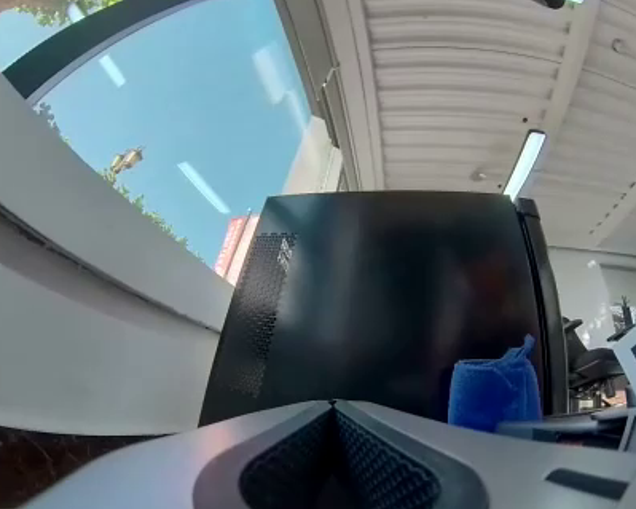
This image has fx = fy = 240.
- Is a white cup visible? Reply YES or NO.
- NO.
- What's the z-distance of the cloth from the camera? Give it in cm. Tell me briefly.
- About 14.1 cm from the camera.
